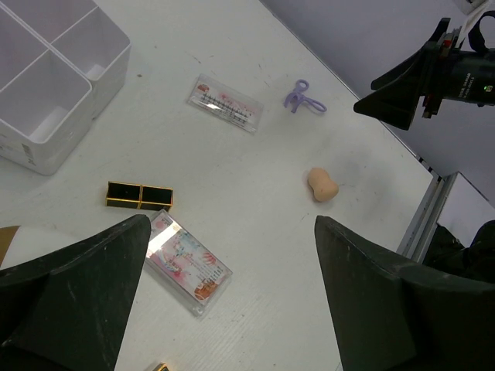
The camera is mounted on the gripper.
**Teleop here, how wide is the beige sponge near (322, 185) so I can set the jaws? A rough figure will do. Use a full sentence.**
To grasp the beige sponge near (322, 185), the gripper must open about 4 cm.

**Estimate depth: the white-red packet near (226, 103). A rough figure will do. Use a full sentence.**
Relative to the camera, the white-red packet near (226, 103) sits at a depth of 50 cm.

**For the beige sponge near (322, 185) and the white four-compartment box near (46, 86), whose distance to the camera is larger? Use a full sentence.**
For the beige sponge near (322, 185) versus the white four-compartment box near (46, 86), the deeper object is the beige sponge.

